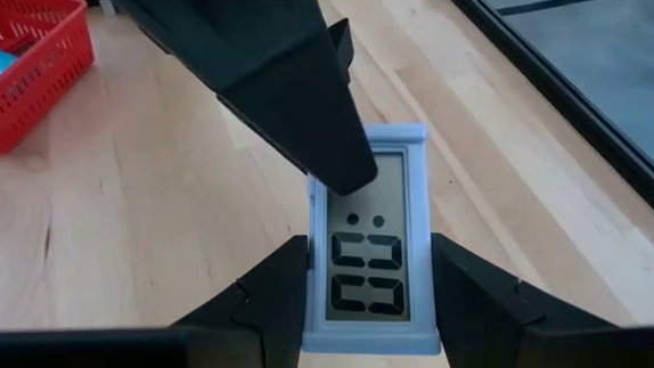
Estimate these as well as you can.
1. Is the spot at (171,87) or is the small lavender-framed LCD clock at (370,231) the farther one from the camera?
spot at (171,87)
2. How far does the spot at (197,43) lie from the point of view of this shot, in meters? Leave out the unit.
0.078
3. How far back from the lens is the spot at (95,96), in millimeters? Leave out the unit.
347
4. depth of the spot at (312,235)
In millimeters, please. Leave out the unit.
101
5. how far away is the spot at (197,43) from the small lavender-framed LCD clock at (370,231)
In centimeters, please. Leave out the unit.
6.2
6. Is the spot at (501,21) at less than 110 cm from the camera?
yep
